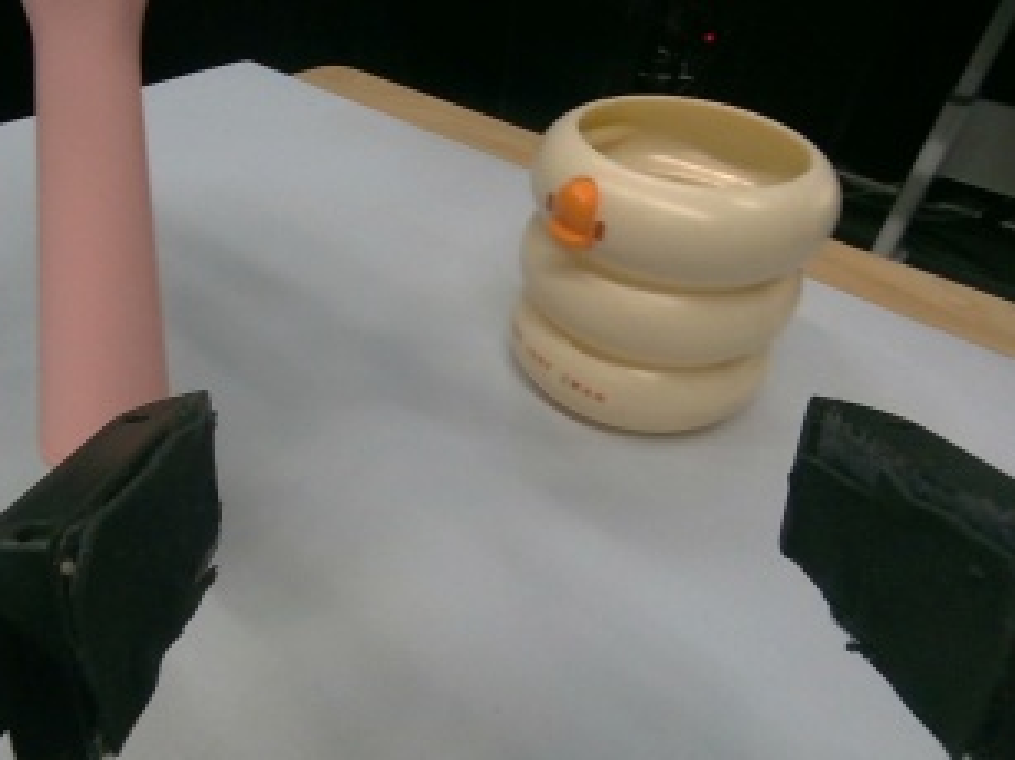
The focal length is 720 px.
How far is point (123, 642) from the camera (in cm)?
7.0
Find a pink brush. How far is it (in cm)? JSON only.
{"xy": [100, 292], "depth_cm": 15.4}
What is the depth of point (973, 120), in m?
1.34
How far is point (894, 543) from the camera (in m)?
0.07
